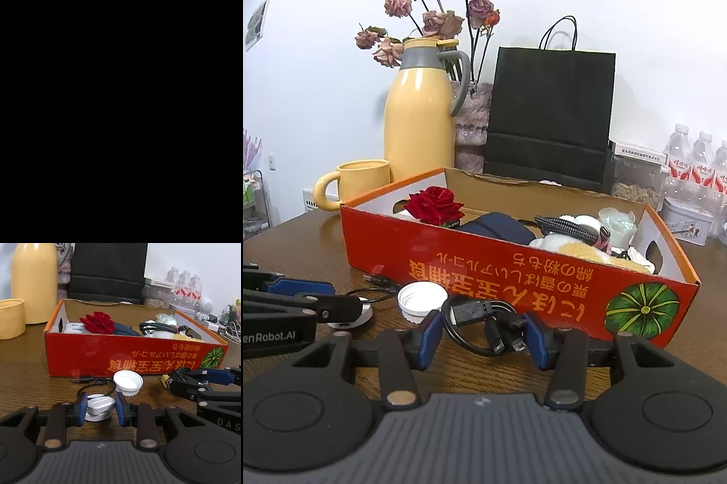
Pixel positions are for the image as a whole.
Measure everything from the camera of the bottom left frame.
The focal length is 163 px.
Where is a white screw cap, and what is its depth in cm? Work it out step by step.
Location: (128, 381)
Endpoints: (113, 375), (139, 389)
Size in pixels = √((139 - 113)² + (389 - 375)²) = 30 px
Physical size ≈ 4.1 cm
Distance from the camera = focal length · physical size / size in pixels = 163 · 4.1 / 30 = 22.3 cm
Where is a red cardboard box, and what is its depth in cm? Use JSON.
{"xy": [92, 357], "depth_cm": 21.9}
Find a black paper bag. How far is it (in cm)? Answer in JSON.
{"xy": [108, 263], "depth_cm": 49.1}
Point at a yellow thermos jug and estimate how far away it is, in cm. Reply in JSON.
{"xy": [34, 272], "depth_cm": 34.5}
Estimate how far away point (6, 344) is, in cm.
30.7
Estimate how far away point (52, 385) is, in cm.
21.8
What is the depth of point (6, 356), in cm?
26.8
